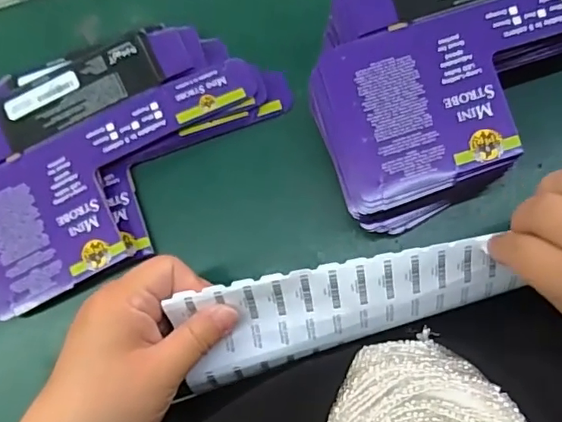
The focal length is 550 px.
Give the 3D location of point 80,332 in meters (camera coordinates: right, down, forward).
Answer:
(-0.100, 0.062, 0.292)

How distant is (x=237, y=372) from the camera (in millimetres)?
332

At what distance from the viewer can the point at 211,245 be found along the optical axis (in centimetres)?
38.4

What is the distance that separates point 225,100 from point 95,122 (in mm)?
85

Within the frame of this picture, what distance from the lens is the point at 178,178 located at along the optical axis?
0.389m

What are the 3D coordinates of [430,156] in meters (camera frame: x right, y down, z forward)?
(0.085, -0.031, 0.304)

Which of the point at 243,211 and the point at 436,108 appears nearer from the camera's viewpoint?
the point at 436,108

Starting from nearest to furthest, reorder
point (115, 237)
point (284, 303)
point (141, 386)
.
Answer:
point (141, 386)
point (284, 303)
point (115, 237)

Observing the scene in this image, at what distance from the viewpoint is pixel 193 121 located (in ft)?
1.242

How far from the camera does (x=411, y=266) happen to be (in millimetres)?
304

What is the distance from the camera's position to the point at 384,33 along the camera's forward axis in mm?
324

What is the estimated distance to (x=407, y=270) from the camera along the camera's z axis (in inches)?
12.01

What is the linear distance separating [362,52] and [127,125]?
0.162 meters

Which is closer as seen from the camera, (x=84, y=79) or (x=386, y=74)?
(x=386, y=74)

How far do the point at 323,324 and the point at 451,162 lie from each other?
119mm

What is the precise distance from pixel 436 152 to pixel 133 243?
20.4 centimetres

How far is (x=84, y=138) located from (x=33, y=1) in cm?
11.4

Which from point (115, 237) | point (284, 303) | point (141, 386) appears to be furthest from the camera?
point (115, 237)

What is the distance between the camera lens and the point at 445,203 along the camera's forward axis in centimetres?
34.6

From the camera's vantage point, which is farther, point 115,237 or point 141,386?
point 115,237

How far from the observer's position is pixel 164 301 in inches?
12.08

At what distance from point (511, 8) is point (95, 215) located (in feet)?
0.937

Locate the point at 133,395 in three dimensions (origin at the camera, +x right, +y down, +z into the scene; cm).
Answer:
(-7.2, 9.3, 28.2)
